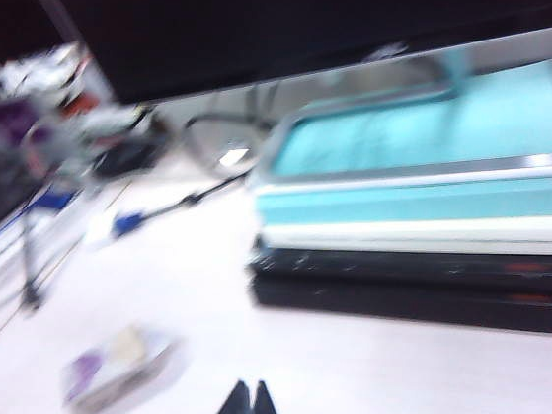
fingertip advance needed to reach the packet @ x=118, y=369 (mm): 198
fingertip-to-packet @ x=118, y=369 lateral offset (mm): 150 left
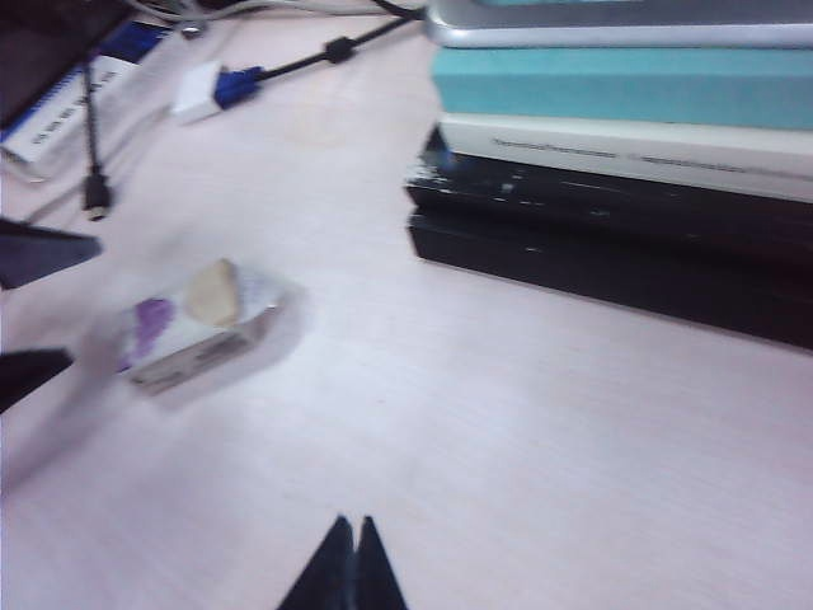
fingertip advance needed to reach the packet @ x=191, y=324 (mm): 206
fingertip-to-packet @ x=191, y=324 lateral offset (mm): 120 left
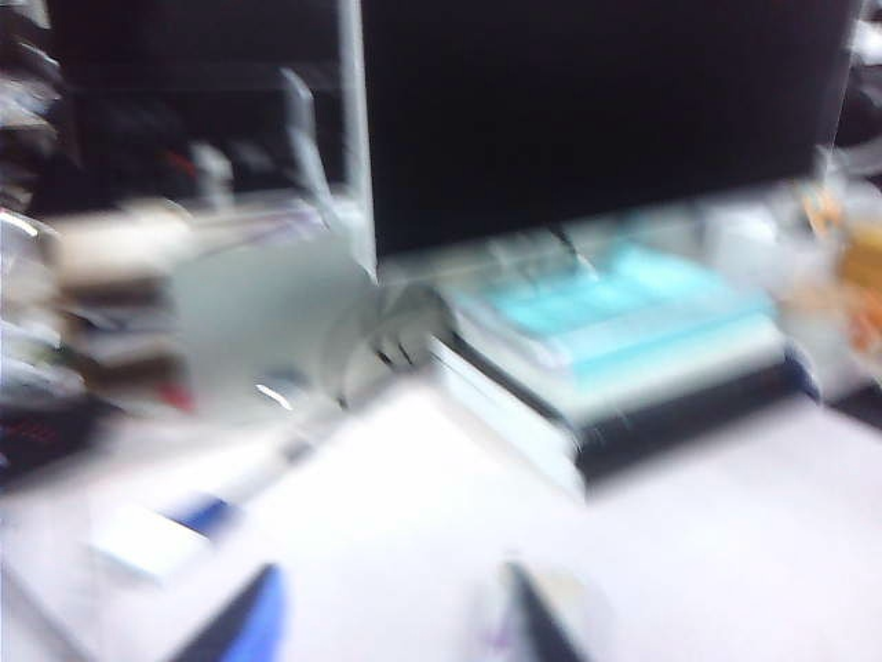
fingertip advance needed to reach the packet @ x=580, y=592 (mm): 196
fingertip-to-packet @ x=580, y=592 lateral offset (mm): 86 right
